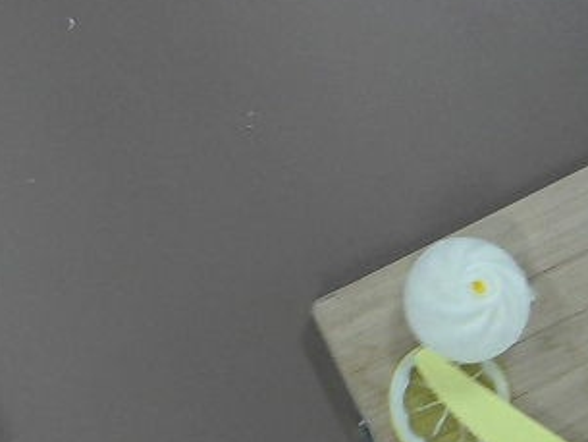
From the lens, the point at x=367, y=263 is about 48.1 cm away.
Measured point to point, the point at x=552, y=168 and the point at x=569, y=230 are 4.1 cm apart.
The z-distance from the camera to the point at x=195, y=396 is 46.4 cm.
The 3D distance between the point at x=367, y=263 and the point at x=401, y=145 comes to 6.9 cm.
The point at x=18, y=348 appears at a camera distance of 47.0 cm.
